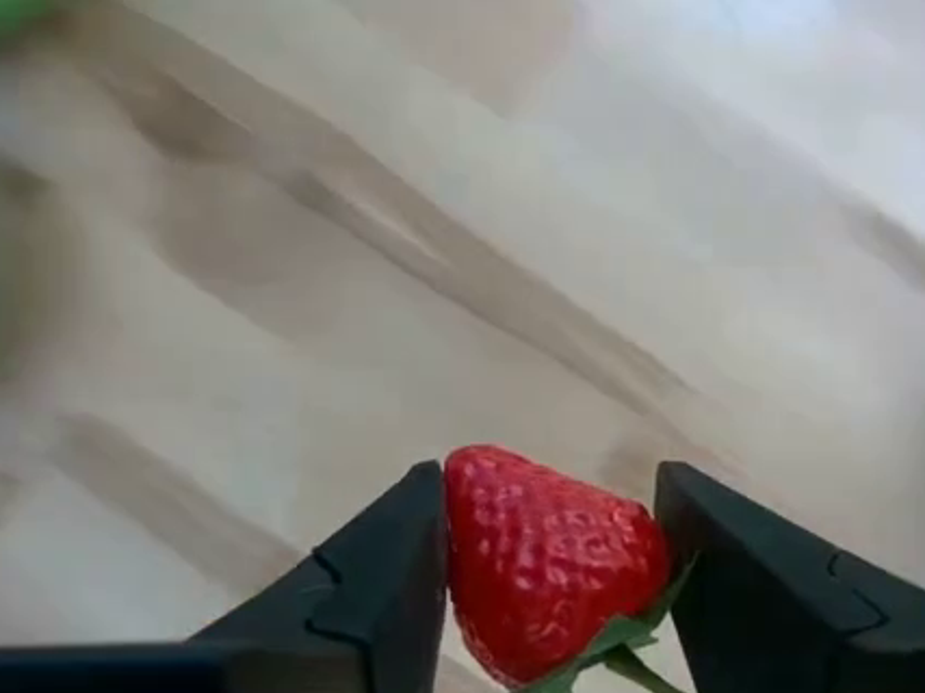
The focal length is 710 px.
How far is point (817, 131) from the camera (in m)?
0.21
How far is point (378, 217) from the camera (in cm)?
20.0
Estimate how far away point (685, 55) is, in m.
0.21
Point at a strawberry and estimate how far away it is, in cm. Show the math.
Location: (559, 551)
Opposite edges: (454, 599), (668, 564)
Apparent size = sqrt((668 - 454)^2 + (599 - 564)^2) = 217 px
True size ≈ 2.8 cm
Distance from the camera = focal length * true size / apparent size = 710 * 2.8 / 217 = 9.2 cm
